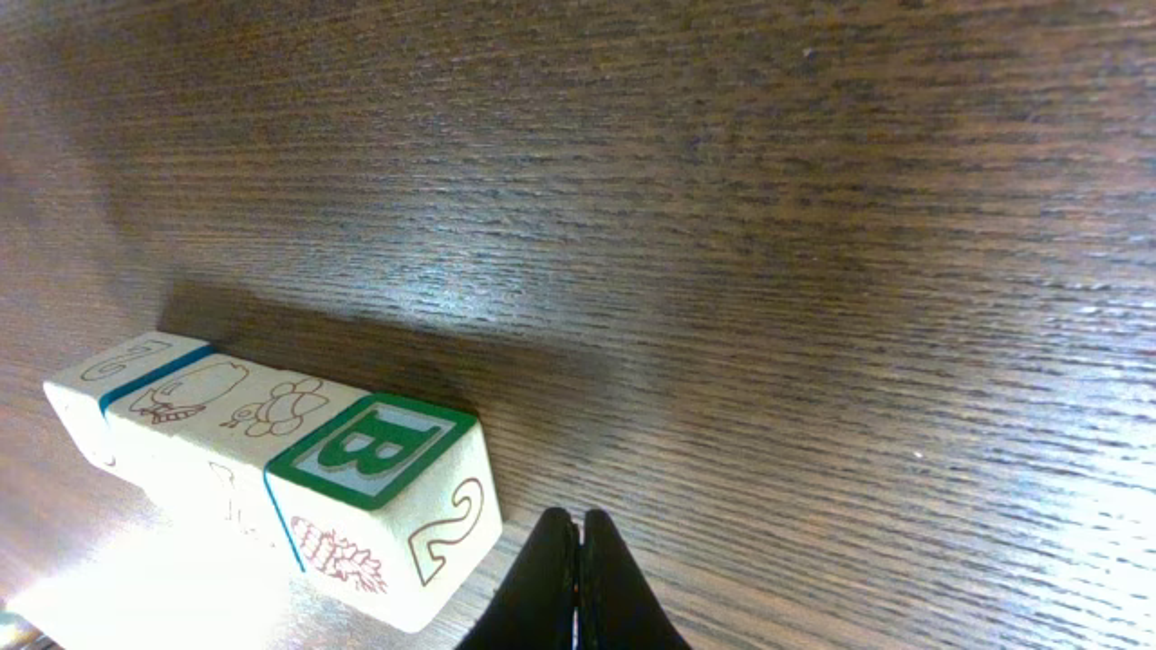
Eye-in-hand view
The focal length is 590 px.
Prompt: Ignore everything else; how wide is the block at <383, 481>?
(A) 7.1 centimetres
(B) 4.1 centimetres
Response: B

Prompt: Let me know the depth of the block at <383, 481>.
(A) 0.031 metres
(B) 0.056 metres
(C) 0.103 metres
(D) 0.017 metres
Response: C

